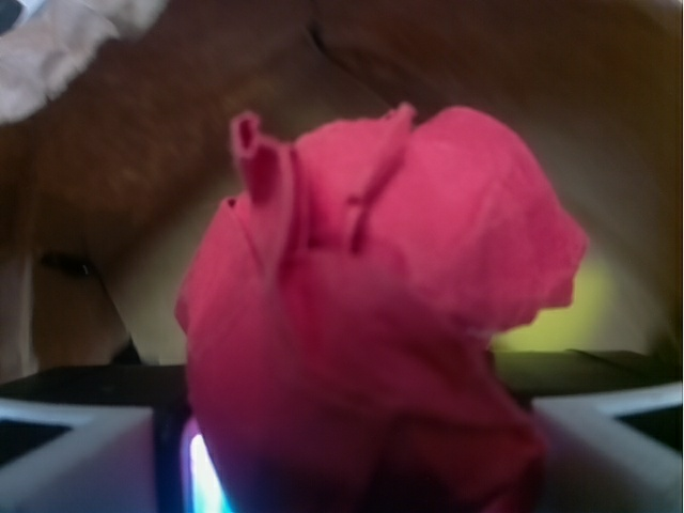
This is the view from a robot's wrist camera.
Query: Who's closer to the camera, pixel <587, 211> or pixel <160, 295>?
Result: pixel <587, 211>
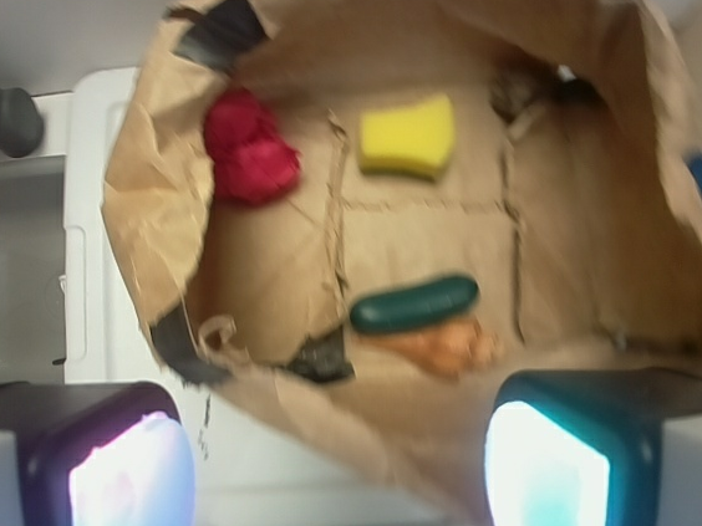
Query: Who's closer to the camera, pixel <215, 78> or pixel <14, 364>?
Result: pixel <215, 78>
